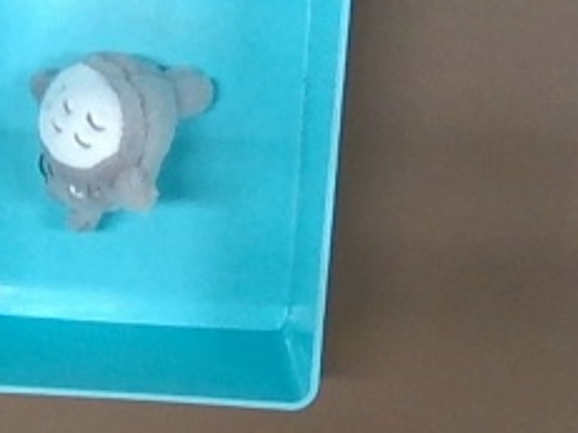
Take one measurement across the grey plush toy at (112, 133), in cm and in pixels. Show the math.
Actual span ≈ 11.2 cm
Opposite edges: (40, 158), (211, 101)
Span in pixels = √((211 − 40)² + (158 − 101)²) = 180 px
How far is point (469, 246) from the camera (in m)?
0.628
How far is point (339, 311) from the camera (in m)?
0.634
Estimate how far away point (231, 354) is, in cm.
59.3
